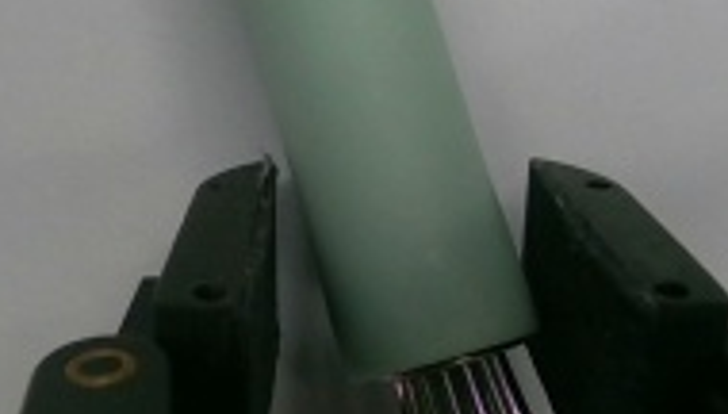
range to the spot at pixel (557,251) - 3.3 in.
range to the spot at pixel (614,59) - 4.7 in.
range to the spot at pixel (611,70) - 4.7 in.
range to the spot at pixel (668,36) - 4.8 in.
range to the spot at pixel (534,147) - 4.6 in.
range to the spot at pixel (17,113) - 4.3 in.
